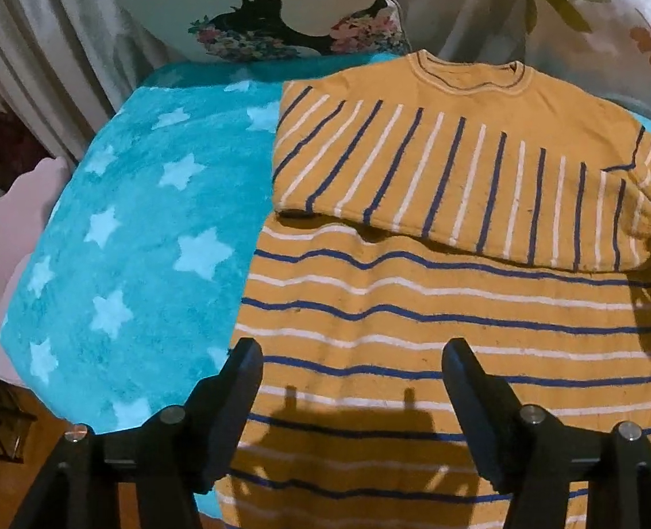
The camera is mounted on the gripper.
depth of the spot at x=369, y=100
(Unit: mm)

319 mm

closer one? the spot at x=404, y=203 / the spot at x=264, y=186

the spot at x=404, y=203

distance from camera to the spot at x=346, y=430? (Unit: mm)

202 mm

